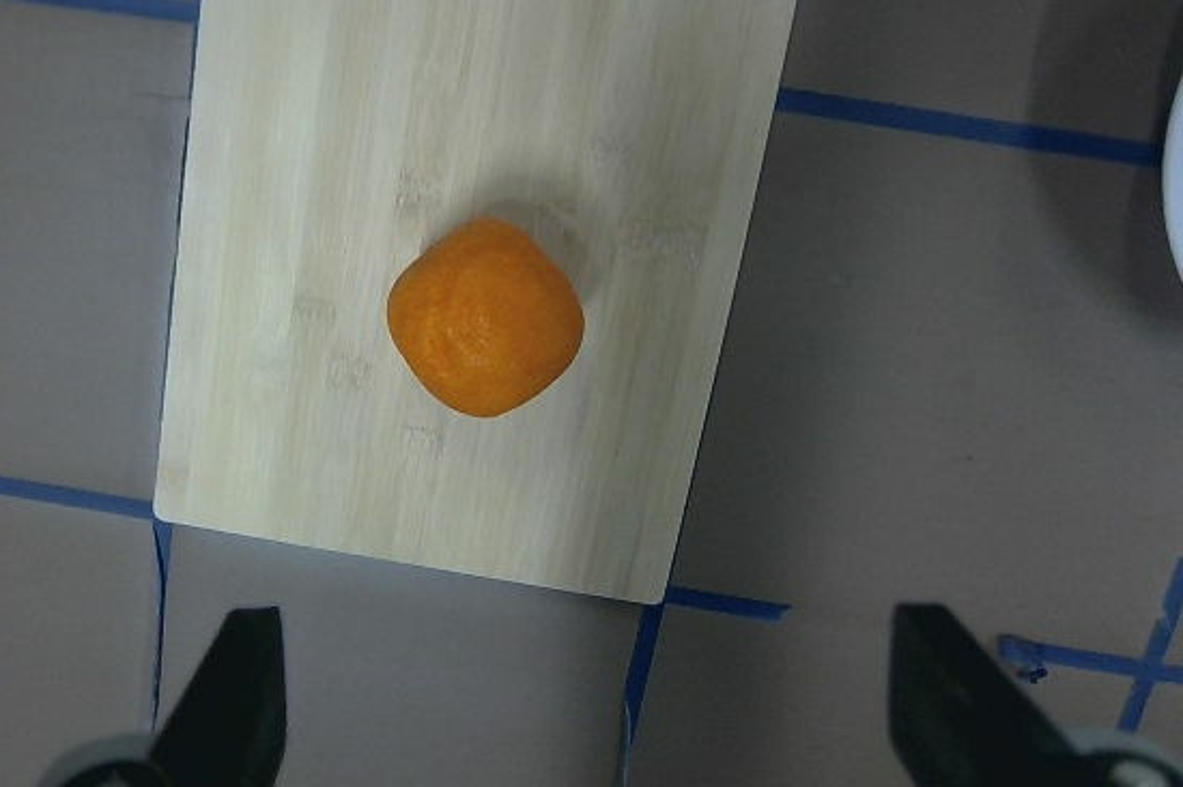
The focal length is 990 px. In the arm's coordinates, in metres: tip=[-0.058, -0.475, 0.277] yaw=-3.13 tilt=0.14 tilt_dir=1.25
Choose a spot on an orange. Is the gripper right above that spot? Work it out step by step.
Orange: at (487, 323)
Going straight down, the gripper lands at: (560, 282)
Offset right in the image ≈ -0.027 m
Offset up in the image ≈ -0.011 m
Image right, in the arm's axes = (cos(yaw), sin(yaw)) = (cos(-3.13), sin(-3.13)) = (-1.000, -0.012)
Image up, in the arm's axes = (-sin(yaw), cos(yaw)) = (0.012, -1.000)
Move = offset right * image right + offset up * image up = -0.027 * (-1.000, -0.012) + (-0.011) * (0.012, -1.000) = (0.027, 0.011) m
Target = tip + move = (-0.058, -0.475) + (0.027, 0.011) = (-0.031, -0.464) m
Length of the move = sqrt(0.027^2 + 0.011^2) = 0.029 m
Lined up (within 0.02 m)? 0.029 >= 0.02, so no
